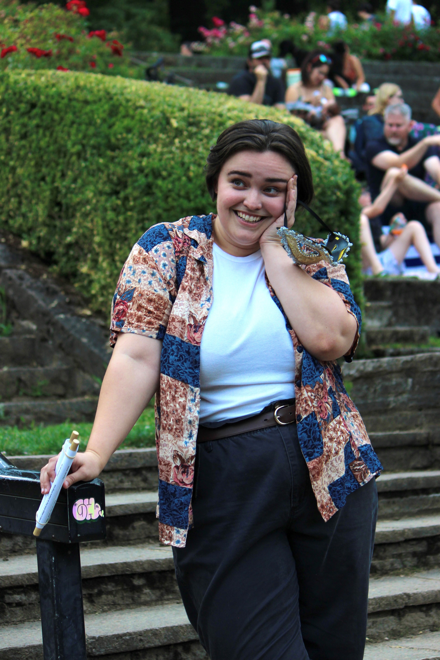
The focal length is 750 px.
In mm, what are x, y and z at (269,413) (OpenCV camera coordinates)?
(125, 215, 1926)

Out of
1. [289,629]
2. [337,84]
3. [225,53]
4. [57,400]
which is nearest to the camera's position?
[289,629]

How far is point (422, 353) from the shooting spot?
470 cm

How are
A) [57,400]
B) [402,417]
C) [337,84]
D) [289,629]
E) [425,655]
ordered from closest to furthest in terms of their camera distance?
[289,629], [425,655], [402,417], [57,400], [337,84]

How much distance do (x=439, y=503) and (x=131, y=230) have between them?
2568mm

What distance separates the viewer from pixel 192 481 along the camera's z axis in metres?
1.88

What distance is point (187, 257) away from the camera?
2.01 m

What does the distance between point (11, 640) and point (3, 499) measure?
3.91 feet

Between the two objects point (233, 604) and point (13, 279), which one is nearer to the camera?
point (233, 604)

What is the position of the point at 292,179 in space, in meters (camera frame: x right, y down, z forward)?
(0.20, -0.41, 2.05)

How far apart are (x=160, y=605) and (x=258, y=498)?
59.2 inches

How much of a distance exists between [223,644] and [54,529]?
1.75 ft

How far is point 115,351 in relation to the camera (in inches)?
75.7

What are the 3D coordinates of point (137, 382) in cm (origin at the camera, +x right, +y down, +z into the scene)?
(-21, 13, 190)

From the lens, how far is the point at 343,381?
4.28 meters

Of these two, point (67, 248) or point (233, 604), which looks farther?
point (67, 248)

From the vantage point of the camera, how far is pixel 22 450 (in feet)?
12.0

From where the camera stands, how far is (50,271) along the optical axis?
595 cm

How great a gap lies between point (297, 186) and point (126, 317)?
0.61 metres

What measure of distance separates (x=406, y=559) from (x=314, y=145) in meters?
2.84

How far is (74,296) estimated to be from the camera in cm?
570

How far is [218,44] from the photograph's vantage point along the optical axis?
17.3 meters
